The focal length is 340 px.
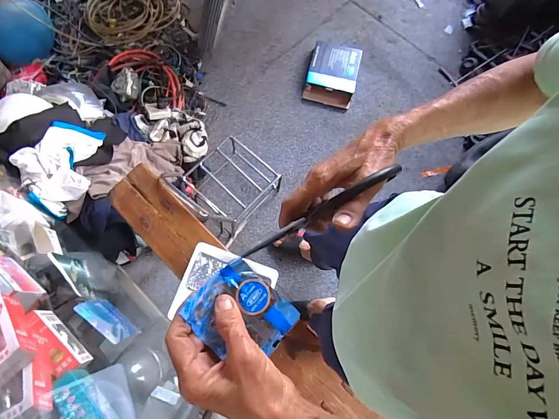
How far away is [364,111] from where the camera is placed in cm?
157.0

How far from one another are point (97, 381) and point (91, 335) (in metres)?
0.105

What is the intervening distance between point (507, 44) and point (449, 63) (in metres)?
0.292

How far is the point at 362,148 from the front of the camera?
347mm

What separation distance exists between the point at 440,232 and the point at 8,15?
169.2cm

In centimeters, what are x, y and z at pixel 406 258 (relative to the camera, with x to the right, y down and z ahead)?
(12.2, 4.8, 34.5)

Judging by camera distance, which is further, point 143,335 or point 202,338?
point 143,335

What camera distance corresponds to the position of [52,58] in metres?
1.462

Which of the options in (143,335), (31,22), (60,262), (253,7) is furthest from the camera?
(253,7)

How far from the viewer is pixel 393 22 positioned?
5.925 ft

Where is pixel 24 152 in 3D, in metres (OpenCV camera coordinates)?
(-0.769, -0.172, 0.956)

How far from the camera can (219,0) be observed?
1.193 metres

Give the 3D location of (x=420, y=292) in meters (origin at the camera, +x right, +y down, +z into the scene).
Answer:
(0.127, 0.076, 0.324)

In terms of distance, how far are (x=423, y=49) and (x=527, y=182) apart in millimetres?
1775

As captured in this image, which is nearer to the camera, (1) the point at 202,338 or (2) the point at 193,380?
(2) the point at 193,380

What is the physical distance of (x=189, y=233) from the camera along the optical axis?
0.908 m

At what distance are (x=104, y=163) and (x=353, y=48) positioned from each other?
1.262m

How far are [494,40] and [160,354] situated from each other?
2.113m

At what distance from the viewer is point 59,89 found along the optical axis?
1181 millimetres

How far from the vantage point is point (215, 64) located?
1.583m

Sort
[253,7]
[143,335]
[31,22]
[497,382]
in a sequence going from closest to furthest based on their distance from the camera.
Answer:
1. [497,382]
2. [143,335]
3. [31,22]
4. [253,7]

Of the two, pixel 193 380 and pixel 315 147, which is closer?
pixel 193 380

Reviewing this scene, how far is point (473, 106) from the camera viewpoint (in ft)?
1.216
